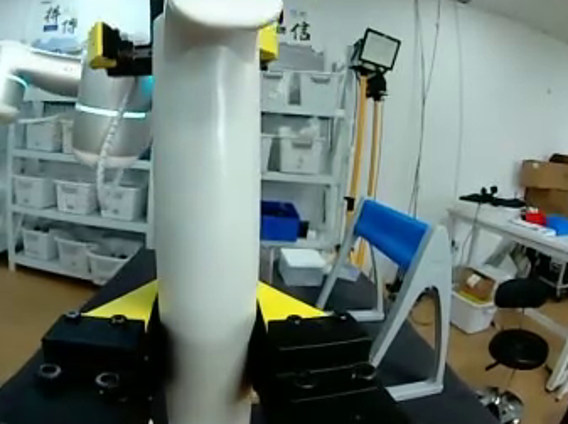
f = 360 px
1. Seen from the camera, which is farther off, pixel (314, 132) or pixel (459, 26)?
Pixel (459, 26)
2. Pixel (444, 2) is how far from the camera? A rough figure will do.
2.7 m
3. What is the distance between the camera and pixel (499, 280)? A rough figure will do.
2.4 m
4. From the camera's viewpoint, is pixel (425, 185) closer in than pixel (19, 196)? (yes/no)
No
